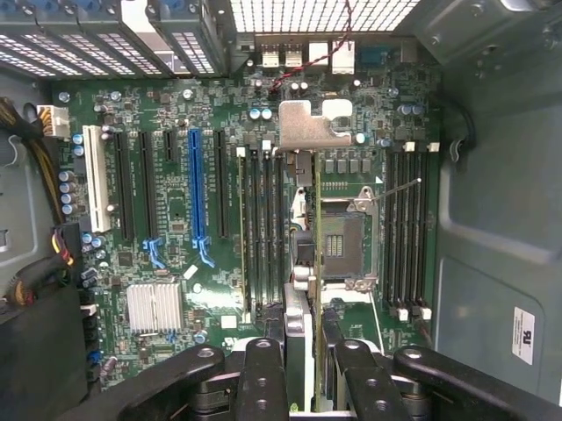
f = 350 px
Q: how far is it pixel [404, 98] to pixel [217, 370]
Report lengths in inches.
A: 10.6
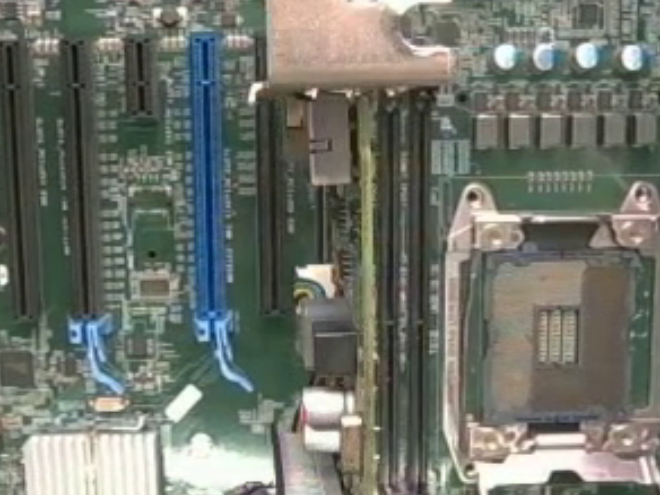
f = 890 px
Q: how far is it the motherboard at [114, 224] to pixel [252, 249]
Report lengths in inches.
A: 1.8
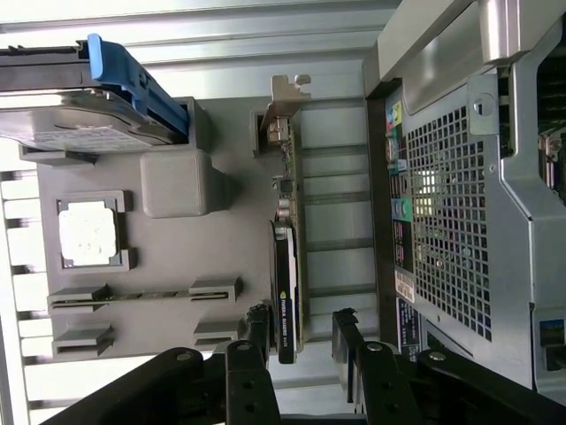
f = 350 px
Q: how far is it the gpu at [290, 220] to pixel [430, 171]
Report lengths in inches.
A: 3.5
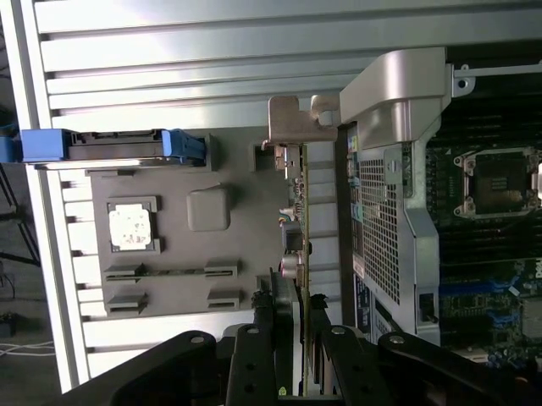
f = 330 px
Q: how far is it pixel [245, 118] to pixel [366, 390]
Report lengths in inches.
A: 13.0
